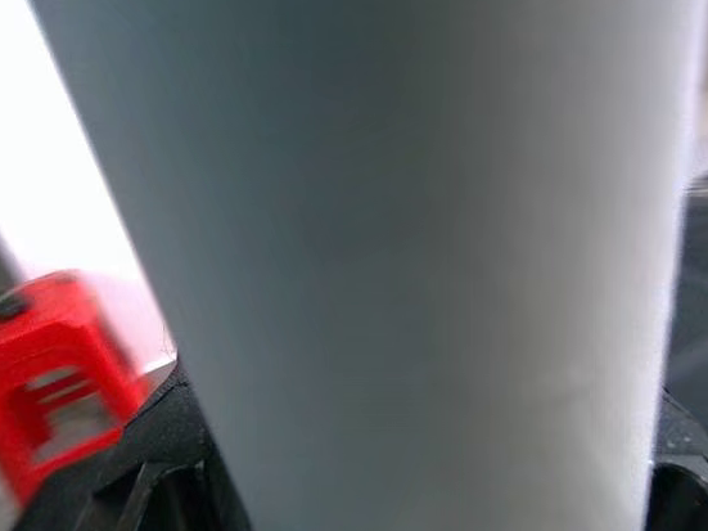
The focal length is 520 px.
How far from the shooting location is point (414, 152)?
0.041 meters

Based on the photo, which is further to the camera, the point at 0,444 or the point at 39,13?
the point at 0,444

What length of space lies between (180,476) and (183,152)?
0.039m

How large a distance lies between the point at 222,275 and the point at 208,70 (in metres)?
0.019

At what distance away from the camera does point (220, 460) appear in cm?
6.2

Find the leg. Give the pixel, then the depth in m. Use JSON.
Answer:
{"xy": [419, 260], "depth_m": 0.045}

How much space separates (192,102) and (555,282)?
0.116 ft

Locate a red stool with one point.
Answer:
(43, 360)

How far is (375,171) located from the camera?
42mm

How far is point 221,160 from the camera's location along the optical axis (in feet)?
0.142

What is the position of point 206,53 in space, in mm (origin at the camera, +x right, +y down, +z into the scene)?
(-12, -17, 40)

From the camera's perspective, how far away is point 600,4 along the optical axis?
0.039 metres

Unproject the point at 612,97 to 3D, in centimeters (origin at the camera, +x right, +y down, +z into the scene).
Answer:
(2.1, -1.4, 4.3)

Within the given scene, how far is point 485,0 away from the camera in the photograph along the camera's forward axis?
38 millimetres

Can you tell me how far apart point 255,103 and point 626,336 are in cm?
4.3

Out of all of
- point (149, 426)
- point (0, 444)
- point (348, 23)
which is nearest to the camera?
point (348, 23)

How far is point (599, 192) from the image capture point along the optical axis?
0.149ft

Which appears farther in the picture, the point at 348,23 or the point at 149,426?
the point at 149,426

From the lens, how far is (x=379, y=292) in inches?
1.81
